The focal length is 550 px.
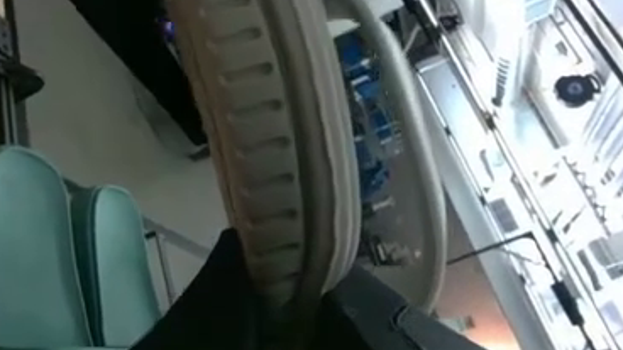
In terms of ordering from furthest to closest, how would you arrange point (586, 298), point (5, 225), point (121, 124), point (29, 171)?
1. point (586, 298)
2. point (121, 124)
3. point (29, 171)
4. point (5, 225)

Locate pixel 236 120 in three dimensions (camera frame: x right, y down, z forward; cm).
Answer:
(-1.1, -0.8, 8.1)

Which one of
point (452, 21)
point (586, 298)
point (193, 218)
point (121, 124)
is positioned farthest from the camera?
point (452, 21)

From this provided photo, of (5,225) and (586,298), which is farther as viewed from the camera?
(586,298)

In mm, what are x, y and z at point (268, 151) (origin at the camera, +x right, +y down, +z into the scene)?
(-7, -4, 82)

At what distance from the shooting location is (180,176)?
11.927ft

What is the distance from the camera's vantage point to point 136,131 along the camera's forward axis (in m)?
3.195

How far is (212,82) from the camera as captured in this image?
0.082 m

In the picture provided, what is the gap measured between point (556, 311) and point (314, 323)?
468.9cm

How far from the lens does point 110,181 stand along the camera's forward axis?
8.755ft

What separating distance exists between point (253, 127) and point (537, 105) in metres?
4.680

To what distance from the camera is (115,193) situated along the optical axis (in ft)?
1.337

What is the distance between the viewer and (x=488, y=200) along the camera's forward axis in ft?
15.013

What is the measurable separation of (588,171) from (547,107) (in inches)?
21.03

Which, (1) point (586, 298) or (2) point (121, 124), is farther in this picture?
(1) point (586, 298)

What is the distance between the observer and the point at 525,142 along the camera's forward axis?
14.892ft

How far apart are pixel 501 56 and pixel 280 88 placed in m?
4.805

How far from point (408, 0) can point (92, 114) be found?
282.3 cm

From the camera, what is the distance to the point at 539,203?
4463mm

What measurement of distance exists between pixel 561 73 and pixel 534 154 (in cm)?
68.3

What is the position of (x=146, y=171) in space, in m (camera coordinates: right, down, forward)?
(-0.973, -0.020, 3.145)

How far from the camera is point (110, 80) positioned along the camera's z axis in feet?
10.256

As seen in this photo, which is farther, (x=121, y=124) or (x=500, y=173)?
(x=500, y=173)
